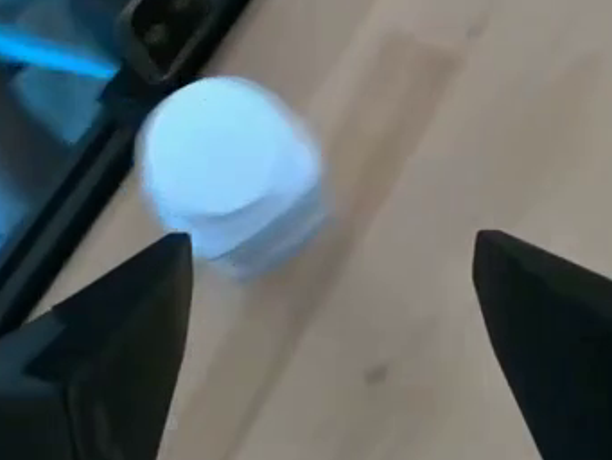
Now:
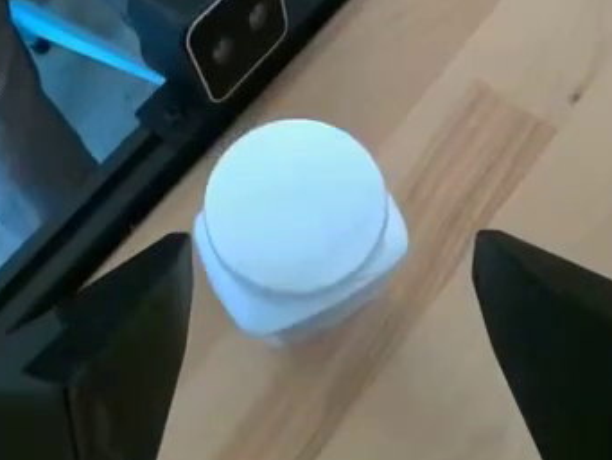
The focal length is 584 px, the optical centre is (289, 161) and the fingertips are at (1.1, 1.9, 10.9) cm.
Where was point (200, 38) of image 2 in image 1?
[135, 27]
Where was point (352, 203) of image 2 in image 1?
[265, 145]
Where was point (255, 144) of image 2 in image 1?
[177, 108]
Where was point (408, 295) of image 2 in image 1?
[352, 216]
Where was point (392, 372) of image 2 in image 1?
[344, 286]
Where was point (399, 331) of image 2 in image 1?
[348, 246]
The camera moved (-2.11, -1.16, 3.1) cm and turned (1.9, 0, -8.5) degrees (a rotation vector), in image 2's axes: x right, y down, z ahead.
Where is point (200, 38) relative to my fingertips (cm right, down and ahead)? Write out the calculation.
Match in image 1: (135, 27)
Lens distortion: small
With the camera's turn undone = (135, 27) rotated by (-1.9, 0, 8.5) degrees = (156, 26)
Parallax in x = 156 - 200 = -44 px
Pixels from centre = 156 - 289 = -133 px
Depth = (focal length * move right - pixels from centre * move ahead) / parallax = (584 * (-2.11) - (-133) * 3.1) / (-44) = (-1232.24 - (-412.3)) / (-44) = -819.94 / (-44) = 18.6 cm
Right of the camera = (x - centre x) * depth / focal length = (200 - 289) * 18.6 / 584 = -2.8 cm
Down from the camera = (y - centre y) * depth / focal length = (38 - 161) * 18.6 / 584 = -3.9 cm
From the fingertips = (right, down, depth) - fingertips = (-2.8, -3.9, 18.6) - (1.1, 1.9, 10.9) = (-3.9, -5.8, 7.7) cm
Between the fingers? no
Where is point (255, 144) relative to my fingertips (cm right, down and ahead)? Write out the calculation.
Match in image 1: (177, 108)
Lens distortion: small
With the camera's turn undone = (177, 108) rotated by (-1.9, 0, 8.5) degrees = (185, 111)
Parallax in x = 185 - 255 = -70 px
Pixels from centre = 185 - 289 = -104 px
Depth = (focal length * move right - pixels from centre * move ahead) / parallax = (584 * (-2.11) - (-104) * 3.1) / (-70) = (-1232.24 - (-322.4)) / (-70) = -909.84 / (-70) = 13.0 cm
Right of the camera = (x - centre x) * depth / focal length = (255 - 289) * 13.0 / 584 = -0.8 cm
Down from the camera = (y - centre y) * depth / focal length = (144 - 161) * 13.0 / 584 = -0.4 cm
From the fingertips = (right, down, depth) - fingertips = (-0.8, -0.4, 13.0) - (1.1, 1.9, 10.9) = (-1.9, -2.3, 2.1) cm
Between the fingers? no
